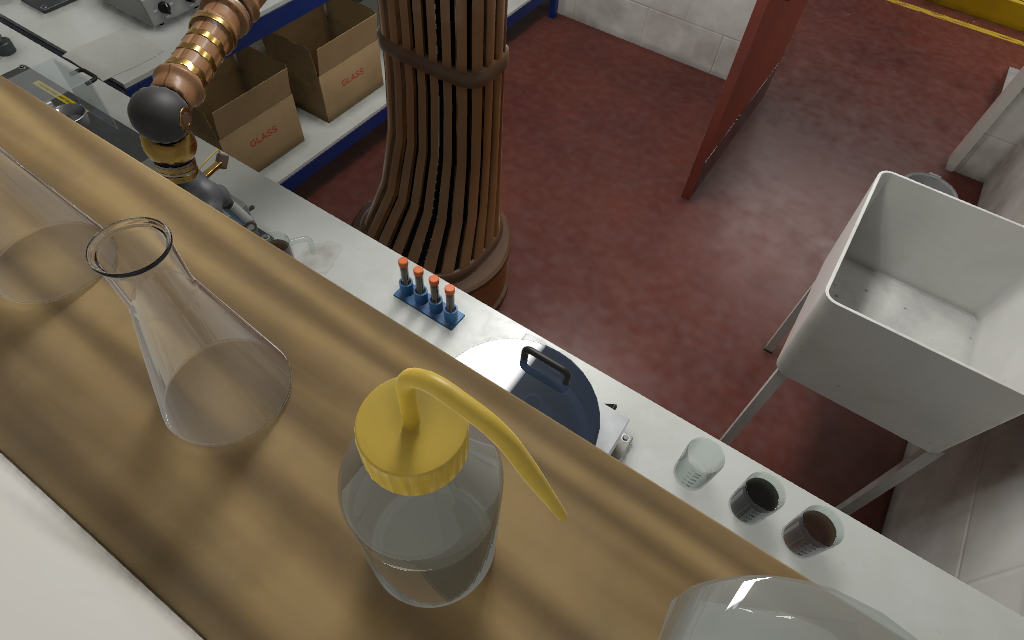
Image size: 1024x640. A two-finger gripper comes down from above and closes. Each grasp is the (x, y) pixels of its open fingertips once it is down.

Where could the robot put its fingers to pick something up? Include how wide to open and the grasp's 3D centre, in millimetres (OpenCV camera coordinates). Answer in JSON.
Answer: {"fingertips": [[106, 329], [221, 271]], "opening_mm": 59, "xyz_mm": [-176, -11, 307]}

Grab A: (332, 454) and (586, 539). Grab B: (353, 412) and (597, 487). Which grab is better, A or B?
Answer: B

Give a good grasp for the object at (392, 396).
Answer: [[410, 507], [479, 365]]

